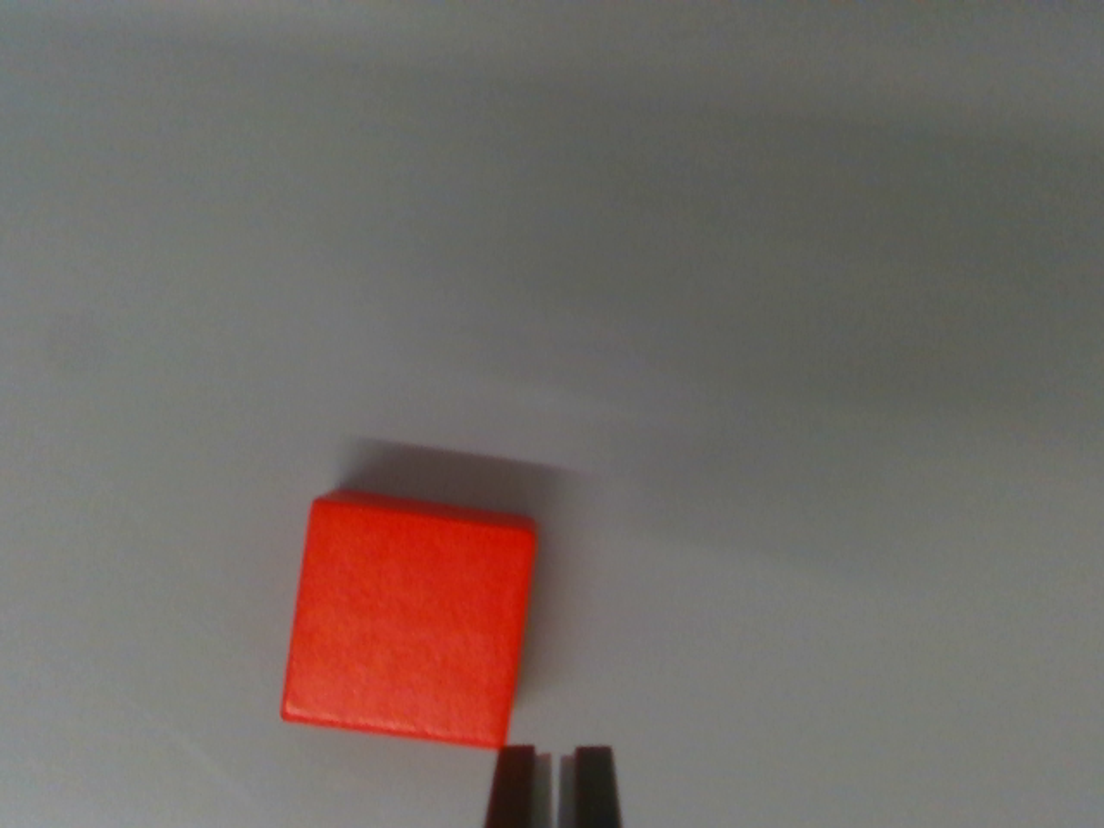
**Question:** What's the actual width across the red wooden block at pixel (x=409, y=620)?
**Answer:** 0.043 metres

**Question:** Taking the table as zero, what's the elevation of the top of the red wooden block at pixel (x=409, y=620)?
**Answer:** 0.022 metres

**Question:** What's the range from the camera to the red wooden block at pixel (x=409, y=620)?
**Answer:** 0.202 metres

